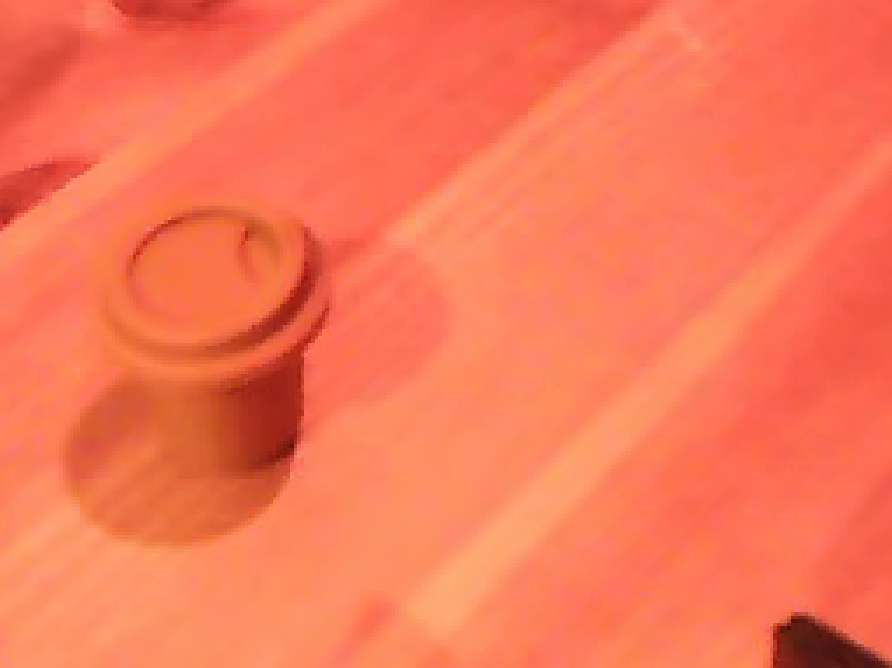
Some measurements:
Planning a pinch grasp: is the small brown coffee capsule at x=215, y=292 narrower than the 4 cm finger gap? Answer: yes
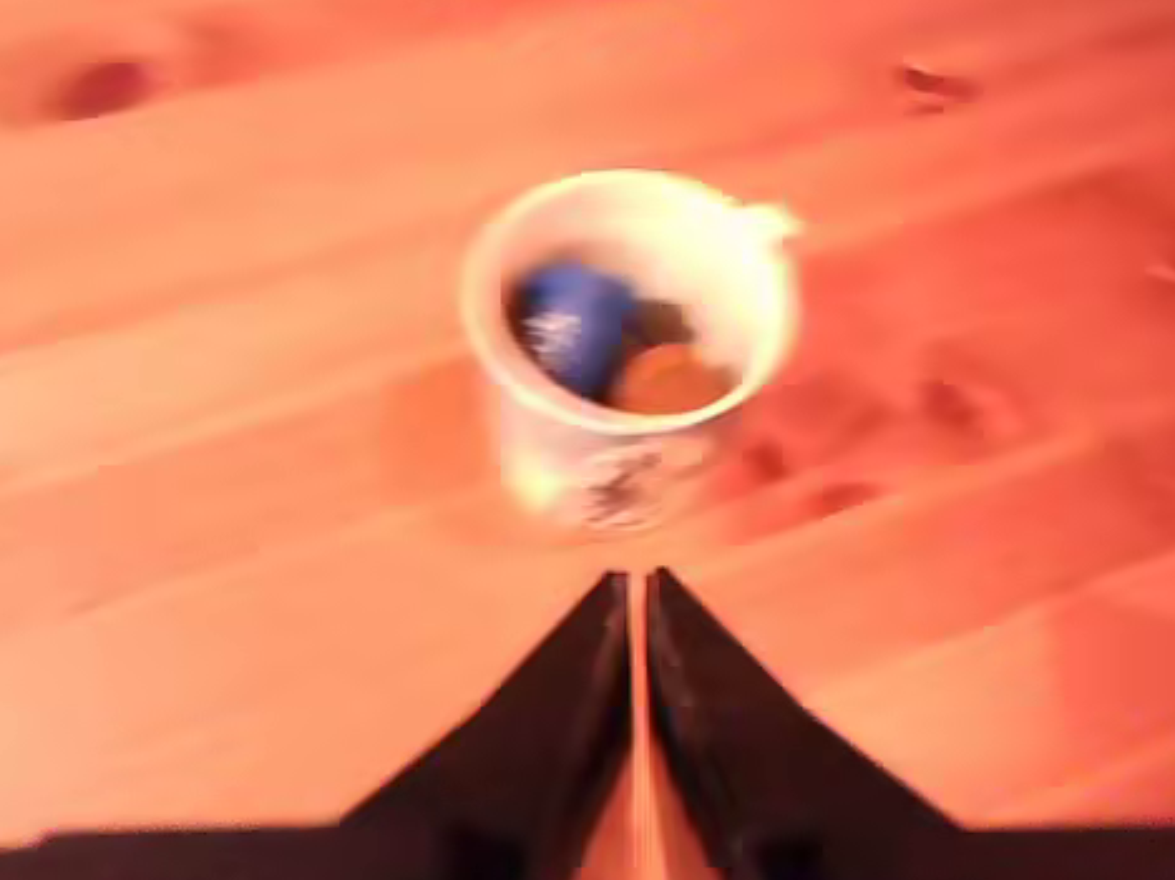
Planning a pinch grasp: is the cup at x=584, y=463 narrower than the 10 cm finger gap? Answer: yes
